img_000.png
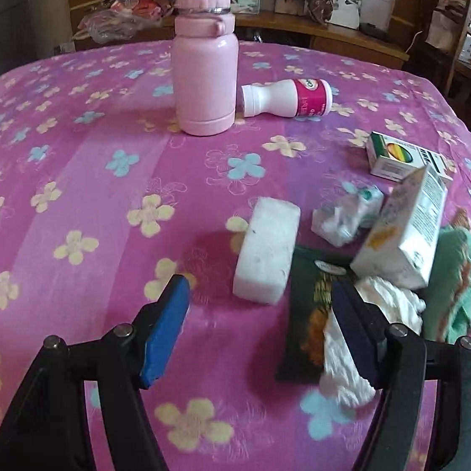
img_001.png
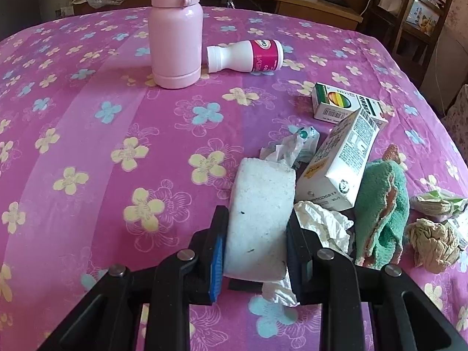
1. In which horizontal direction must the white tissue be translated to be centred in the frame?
left
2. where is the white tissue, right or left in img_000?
right
